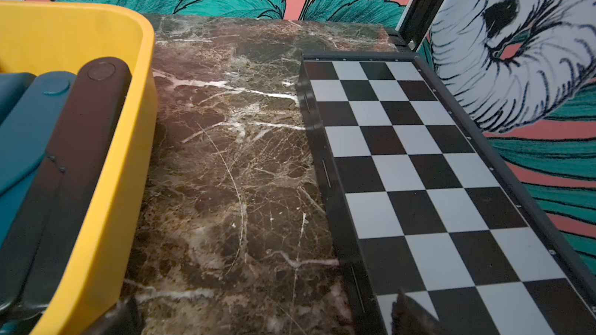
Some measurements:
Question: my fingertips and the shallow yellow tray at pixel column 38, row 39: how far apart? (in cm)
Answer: 26.3 cm.

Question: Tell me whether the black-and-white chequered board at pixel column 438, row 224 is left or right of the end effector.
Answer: Right.

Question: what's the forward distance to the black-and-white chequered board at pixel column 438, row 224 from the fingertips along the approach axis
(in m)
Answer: 0.057 m.

